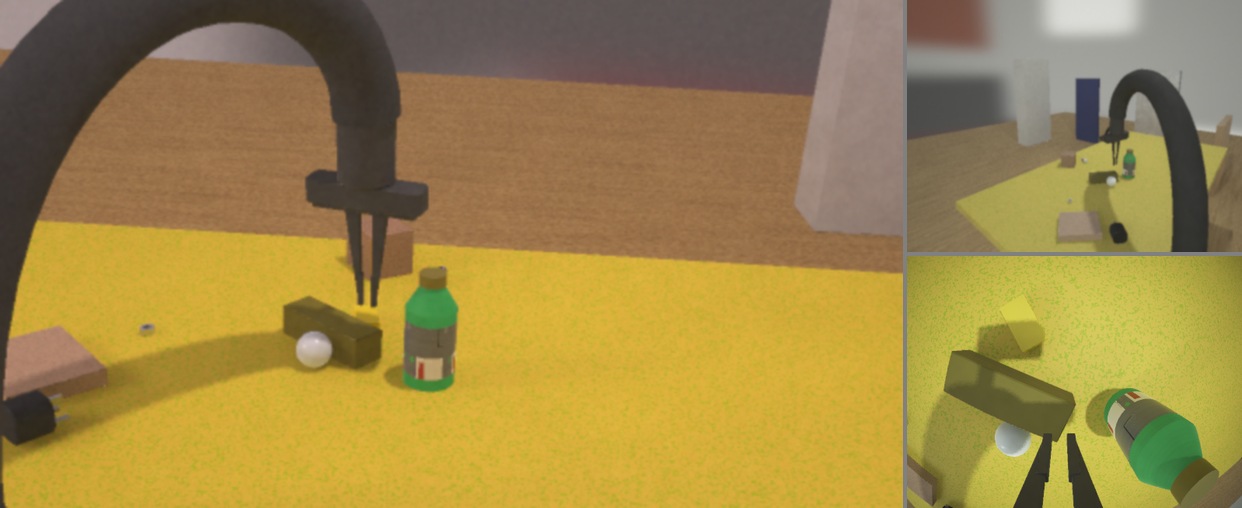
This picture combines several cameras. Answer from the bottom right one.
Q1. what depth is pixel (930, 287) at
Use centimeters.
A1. 12.8cm

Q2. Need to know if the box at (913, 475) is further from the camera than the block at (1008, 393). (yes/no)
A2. Yes

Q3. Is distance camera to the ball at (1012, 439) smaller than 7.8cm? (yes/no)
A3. No

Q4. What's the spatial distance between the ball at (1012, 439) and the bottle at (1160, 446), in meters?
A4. 0.125m

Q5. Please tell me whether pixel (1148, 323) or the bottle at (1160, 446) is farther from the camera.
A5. Pixel (1148, 323)

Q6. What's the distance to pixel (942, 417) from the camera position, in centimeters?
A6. 16.5cm

